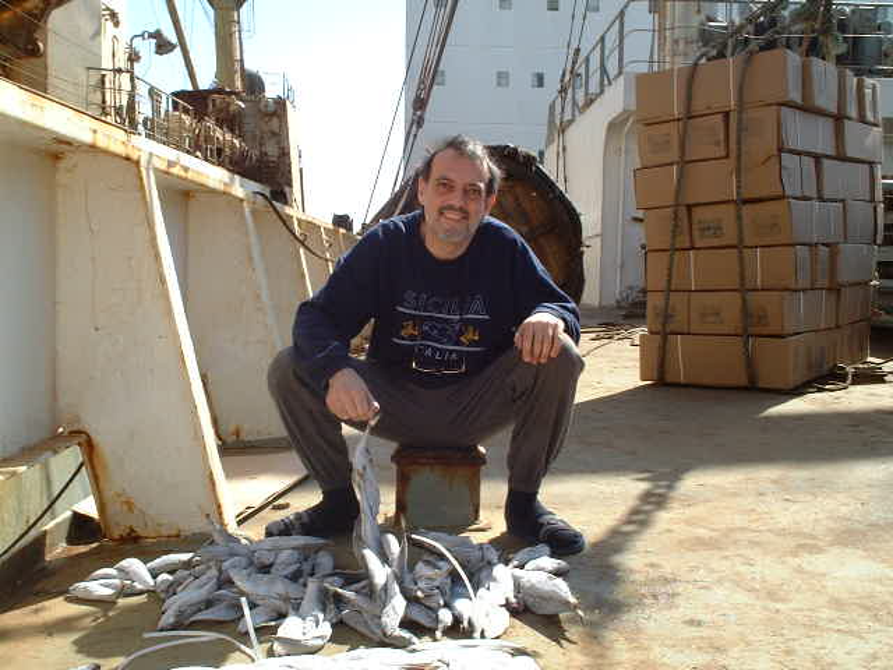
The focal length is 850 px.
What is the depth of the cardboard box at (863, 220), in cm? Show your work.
Opposite edges: (863, 201), (863, 243)
Real size ~ 30.2 cm
Apparent size = 243 - 201 = 42 px
Distance = focal length * real size / apparent size = 850 * 30.2 / 42 = 611.2 cm
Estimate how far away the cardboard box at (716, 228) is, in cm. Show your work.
Opposite edges: (690, 225), (737, 225)
Real size ~ 28.9 cm
Apparent size = 737 - 690 = 47 px
Distance = focal length * real size / apparent size = 850 * 28.9 / 47 = 522.7 cm
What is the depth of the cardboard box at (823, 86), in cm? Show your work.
Opposite edges: (820, 59), (820, 112)
Real size ~ 32.9 cm
Apparent size = 112 - 59 = 53 px
Distance = focal length * real size / apparent size = 850 * 32.9 / 53 = 527.6 cm
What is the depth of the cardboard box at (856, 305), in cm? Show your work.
Opposite edges: (852, 285), (852, 323)
Real size ~ 28.1 cm
Apparent size = 323 - 285 = 38 px
Distance = focal length * real size / apparent size = 850 * 28.1 / 38 = 628.6 cm
